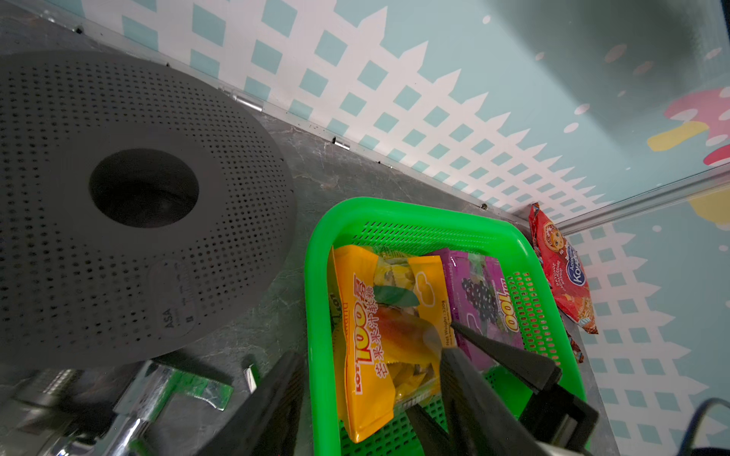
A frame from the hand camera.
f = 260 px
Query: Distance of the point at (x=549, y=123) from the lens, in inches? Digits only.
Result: 16.6
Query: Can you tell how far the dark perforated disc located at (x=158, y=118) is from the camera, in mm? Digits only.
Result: 190
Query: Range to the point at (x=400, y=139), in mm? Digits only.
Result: 438
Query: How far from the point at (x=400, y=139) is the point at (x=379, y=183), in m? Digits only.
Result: 0.092
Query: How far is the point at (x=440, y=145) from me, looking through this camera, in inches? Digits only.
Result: 17.9
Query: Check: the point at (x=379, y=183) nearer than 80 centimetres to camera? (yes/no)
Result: Yes
